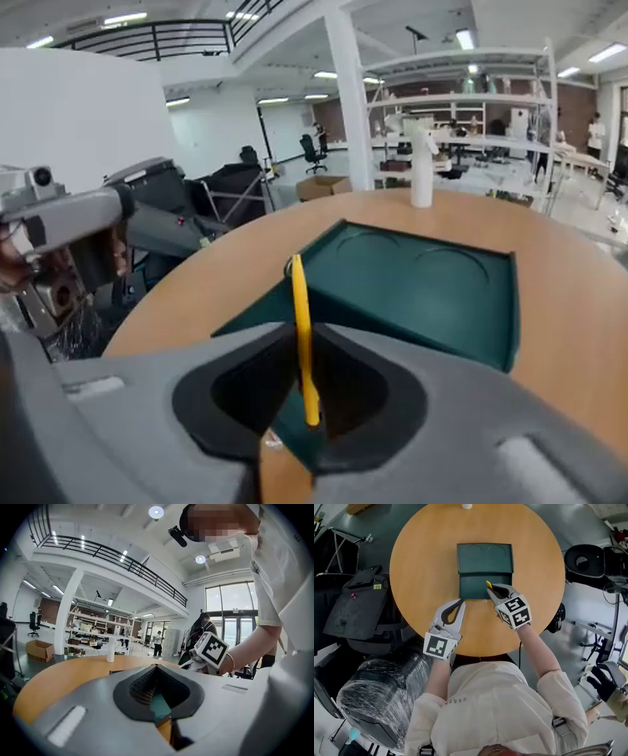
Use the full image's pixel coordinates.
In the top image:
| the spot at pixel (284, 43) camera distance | 1.8 meters. |
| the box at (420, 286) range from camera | 0.2 meters. |
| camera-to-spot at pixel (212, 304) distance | 0.3 meters. |
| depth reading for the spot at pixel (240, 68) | 2.4 meters. |
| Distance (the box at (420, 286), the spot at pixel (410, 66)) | 2.7 meters. |
